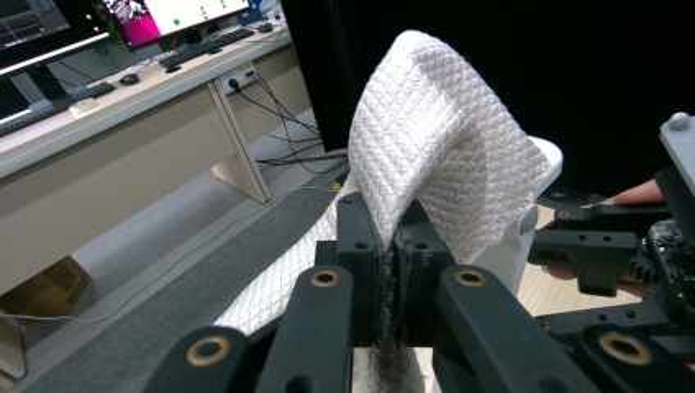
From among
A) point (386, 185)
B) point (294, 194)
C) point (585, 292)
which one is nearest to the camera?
point (386, 185)

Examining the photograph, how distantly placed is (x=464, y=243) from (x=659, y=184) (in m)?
0.084

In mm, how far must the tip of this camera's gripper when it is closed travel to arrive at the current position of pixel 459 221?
32

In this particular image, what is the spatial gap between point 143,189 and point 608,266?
5.163 feet

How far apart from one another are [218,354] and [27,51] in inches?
73.68

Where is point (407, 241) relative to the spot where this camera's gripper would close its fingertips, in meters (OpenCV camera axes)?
(0.004, 0.003, -0.032)

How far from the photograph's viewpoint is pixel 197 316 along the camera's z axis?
1365mm

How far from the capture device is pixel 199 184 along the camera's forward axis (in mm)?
2217

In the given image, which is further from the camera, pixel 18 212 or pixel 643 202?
pixel 18 212

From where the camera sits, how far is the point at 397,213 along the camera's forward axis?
9.1cm

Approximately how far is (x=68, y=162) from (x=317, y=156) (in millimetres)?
1221

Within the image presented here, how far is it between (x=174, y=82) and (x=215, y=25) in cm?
70.3

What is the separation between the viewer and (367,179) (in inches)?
3.89

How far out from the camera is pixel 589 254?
181 mm

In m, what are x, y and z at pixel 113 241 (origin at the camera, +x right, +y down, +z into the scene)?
(-1.270, 0.242, 1.923)

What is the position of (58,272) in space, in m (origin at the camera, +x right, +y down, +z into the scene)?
(-1.261, 0.330, 1.538)

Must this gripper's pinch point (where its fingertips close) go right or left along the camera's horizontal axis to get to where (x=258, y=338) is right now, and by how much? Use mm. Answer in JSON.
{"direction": "left", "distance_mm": 26}

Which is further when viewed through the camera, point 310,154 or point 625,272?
point 310,154

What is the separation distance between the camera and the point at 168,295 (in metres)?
1.494

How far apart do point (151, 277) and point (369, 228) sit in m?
1.803

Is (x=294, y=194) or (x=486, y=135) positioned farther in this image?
(x=294, y=194)

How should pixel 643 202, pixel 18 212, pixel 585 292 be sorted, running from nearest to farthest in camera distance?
pixel 643 202 < pixel 585 292 < pixel 18 212

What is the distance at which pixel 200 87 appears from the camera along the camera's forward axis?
145.5cm

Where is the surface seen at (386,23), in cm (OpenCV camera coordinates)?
(14.0, -62.7, 128.1)

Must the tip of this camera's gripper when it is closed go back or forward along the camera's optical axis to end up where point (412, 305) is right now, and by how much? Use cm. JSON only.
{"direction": "back", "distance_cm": 3.4}

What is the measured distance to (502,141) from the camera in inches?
4.44

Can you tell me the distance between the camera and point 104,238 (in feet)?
6.435
